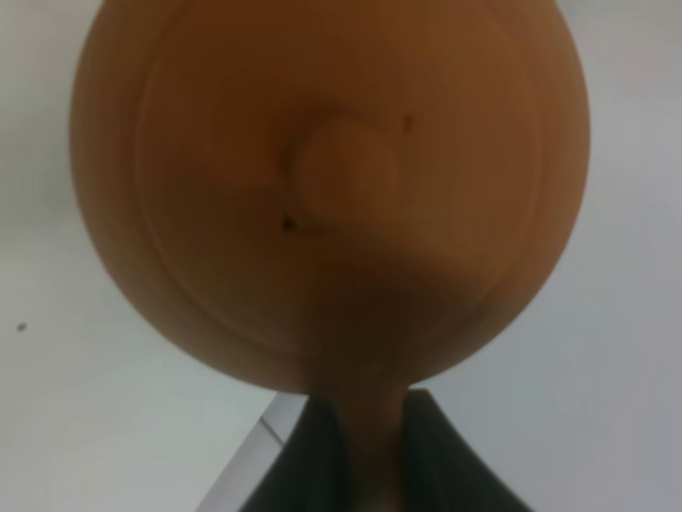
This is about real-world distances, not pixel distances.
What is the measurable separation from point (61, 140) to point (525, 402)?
35.5 cm

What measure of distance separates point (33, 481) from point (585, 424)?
1.060ft

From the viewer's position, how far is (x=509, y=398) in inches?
17.40

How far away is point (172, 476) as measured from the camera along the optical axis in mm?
390

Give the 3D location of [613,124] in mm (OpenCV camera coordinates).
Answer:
(169, -83, 411)

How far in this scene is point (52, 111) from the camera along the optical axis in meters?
0.16

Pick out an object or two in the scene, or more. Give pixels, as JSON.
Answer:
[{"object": "brown teapot", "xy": [330, 192]}]

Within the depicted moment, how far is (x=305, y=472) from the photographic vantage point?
0.09m

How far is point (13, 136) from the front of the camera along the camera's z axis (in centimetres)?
16.0

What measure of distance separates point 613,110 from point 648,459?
22.0cm

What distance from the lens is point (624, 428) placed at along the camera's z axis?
0.41 m

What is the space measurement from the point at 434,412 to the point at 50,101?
4.75 inches

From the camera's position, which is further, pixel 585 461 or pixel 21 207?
pixel 585 461

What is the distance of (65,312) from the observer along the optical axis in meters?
0.22

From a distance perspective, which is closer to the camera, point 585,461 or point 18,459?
point 18,459

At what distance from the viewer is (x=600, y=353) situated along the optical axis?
16.45 inches

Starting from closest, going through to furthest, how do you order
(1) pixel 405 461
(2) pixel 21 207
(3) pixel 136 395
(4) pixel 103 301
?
(1) pixel 405 461 < (2) pixel 21 207 < (4) pixel 103 301 < (3) pixel 136 395

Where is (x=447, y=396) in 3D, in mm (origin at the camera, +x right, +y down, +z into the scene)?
(73, 99, 462)
